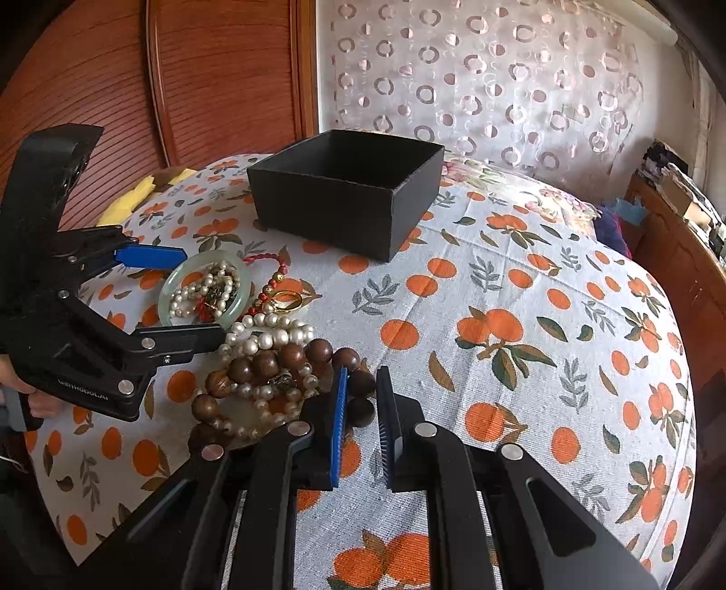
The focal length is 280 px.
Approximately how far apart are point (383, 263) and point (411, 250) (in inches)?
1.05

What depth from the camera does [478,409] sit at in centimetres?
12.3

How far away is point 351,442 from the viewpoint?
115mm

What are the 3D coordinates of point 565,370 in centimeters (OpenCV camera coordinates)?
(12.4, 3.9, 13.3)

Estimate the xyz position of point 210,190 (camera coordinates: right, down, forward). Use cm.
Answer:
(-19.3, -14.8, 30.0)

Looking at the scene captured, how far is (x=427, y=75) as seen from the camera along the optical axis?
1.394 meters

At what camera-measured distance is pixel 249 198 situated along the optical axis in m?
0.274

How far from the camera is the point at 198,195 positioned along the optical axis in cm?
29.6

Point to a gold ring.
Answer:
(287, 299)

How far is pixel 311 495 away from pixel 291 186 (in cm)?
18.8

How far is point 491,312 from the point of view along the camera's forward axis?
0.539 ft

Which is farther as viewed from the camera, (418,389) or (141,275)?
(141,275)

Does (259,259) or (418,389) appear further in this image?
(259,259)

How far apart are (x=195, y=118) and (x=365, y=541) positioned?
43.16 inches

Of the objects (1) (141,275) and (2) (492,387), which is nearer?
(2) (492,387)

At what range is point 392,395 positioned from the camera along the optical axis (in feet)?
0.319

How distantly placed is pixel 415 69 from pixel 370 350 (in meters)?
2.110

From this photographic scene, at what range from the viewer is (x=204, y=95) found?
0.642 m
